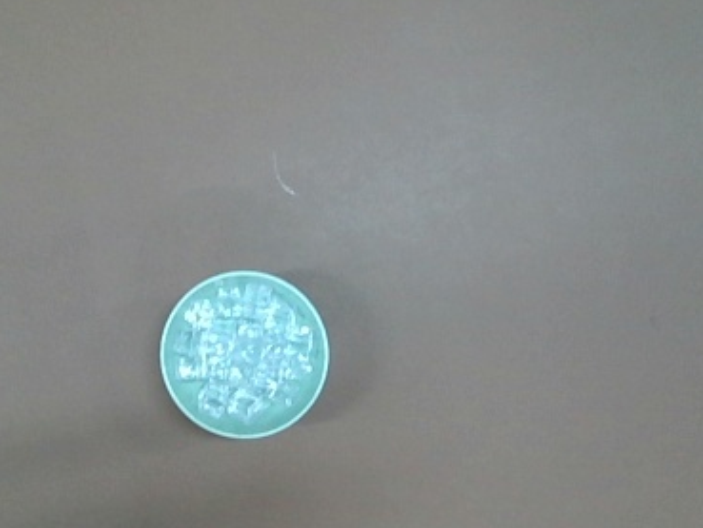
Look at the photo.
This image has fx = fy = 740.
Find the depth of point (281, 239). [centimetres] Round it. 64 cm.
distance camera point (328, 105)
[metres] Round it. 0.65 m.
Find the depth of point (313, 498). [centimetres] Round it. 64 cm.
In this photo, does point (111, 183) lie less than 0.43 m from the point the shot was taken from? No.
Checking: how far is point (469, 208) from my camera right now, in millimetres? 651 mm.
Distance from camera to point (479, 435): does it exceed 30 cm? Yes.
